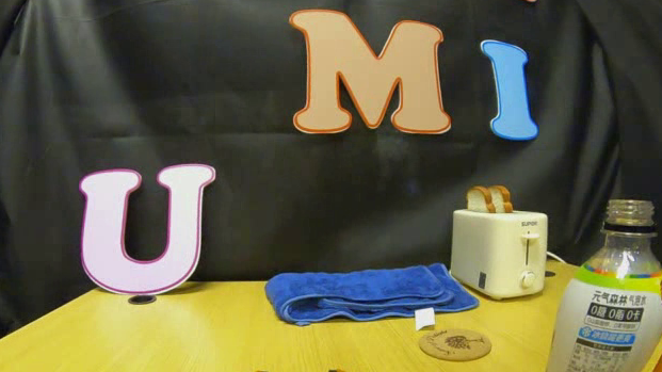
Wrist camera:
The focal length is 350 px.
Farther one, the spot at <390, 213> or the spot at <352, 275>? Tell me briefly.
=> The more distant is the spot at <390, 213>.
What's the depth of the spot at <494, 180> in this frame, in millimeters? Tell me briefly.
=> The depth is 723 mm.
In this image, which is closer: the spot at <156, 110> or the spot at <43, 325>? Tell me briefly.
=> The nearer one is the spot at <43, 325>.
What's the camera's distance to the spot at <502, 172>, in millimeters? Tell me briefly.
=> Estimated at 726 mm.
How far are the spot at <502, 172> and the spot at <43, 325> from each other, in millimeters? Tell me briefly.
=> Roughly 954 mm in a straight line.
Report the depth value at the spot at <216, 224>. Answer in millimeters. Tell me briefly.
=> Depth: 648 mm.
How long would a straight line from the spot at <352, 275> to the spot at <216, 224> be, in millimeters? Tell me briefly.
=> Close to 289 mm.
